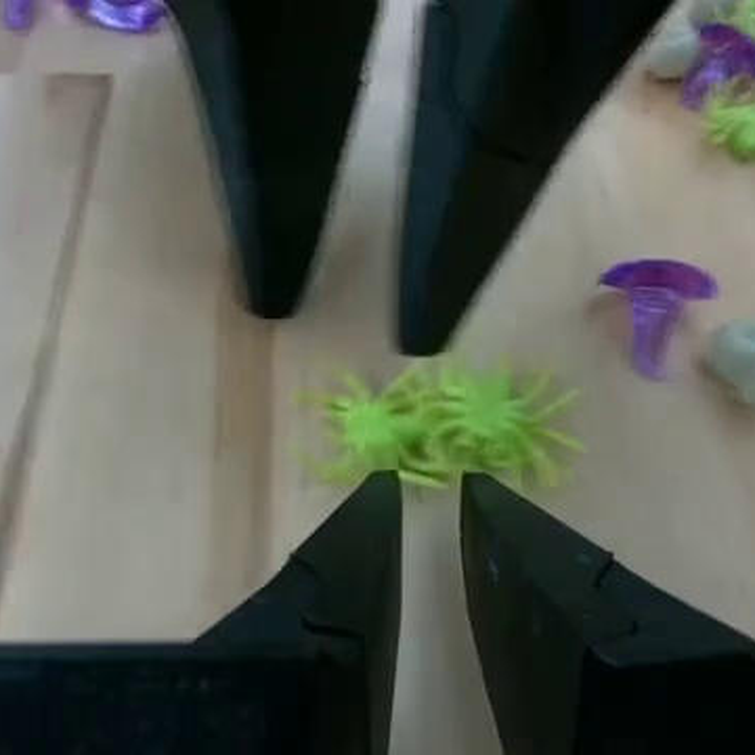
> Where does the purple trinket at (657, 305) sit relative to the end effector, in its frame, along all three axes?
51 mm to the right; 22 mm up; 46 mm forward
